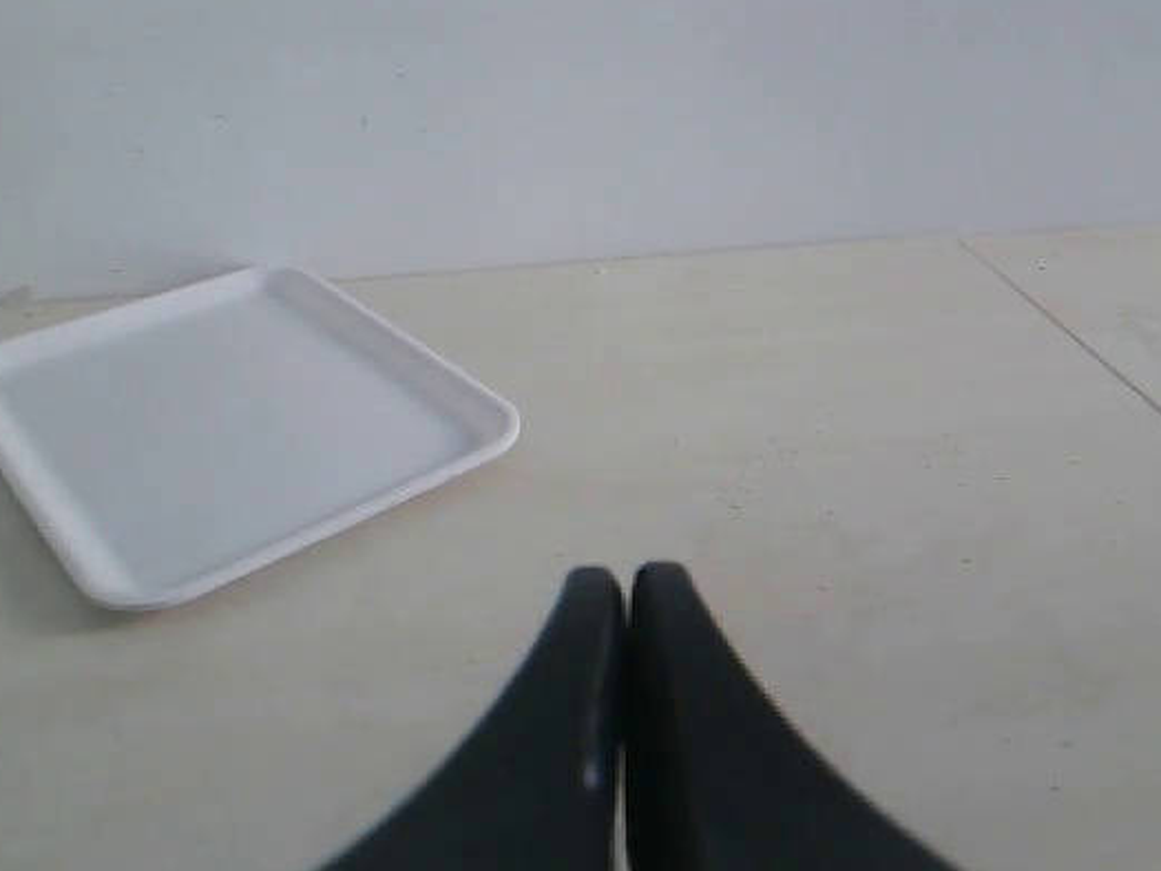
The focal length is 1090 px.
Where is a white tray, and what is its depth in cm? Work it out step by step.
Pixel: (193, 432)
Edges: (23, 503), (399, 331)
Size in the image = sqrt((399 - 23)^2 + (503 - 331)^2) = 413 px
True size ≈ 19.5 cm
Depth = focal length * true size / size in the image = 1090 * 19.5 / 413 = 51.5 cm
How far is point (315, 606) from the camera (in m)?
0.42
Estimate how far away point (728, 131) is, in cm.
67.5
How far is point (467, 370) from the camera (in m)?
0.58
